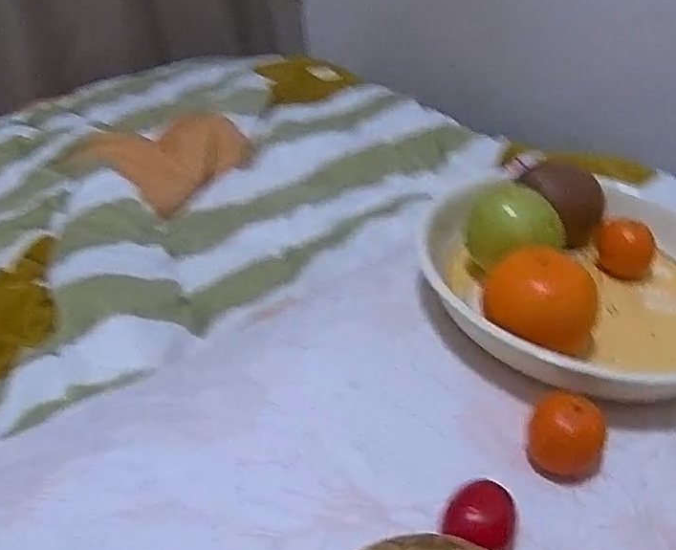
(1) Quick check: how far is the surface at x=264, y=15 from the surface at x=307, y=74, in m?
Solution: 0.366 m.
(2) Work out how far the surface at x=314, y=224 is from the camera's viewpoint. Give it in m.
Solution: 0.816 m.
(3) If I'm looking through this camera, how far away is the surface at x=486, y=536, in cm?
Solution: 24.4 cm.
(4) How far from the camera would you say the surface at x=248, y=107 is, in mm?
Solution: 1048 mm.
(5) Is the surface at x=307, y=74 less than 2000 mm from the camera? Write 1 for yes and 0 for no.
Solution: 1
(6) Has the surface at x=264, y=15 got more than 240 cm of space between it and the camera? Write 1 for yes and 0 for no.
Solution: 0
